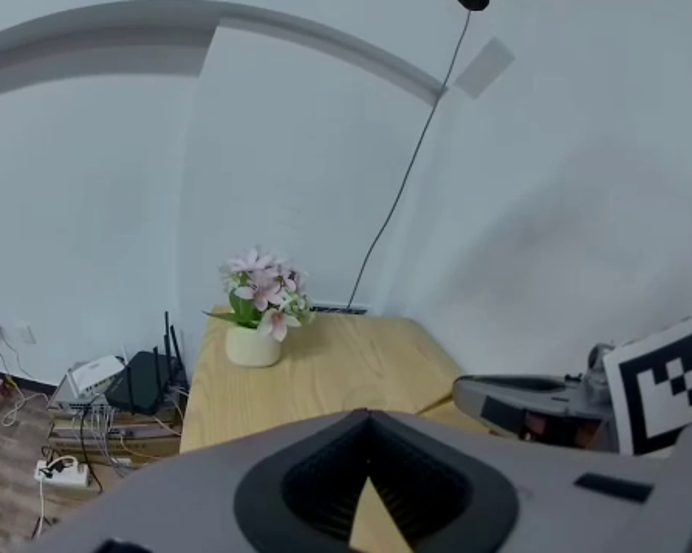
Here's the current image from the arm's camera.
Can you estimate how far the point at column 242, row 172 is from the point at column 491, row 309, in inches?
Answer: roughly 28.4 in
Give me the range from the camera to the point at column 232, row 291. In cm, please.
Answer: The point at column 232, row 291 sits about 39.0 cm away.
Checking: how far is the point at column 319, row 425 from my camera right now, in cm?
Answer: 8.7 cm from the camera.
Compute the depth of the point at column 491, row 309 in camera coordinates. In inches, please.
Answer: It's roughly 20.2 in from the lens.
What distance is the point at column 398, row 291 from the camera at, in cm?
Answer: It's about 82.0 cm away.
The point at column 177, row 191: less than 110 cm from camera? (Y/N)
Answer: Y
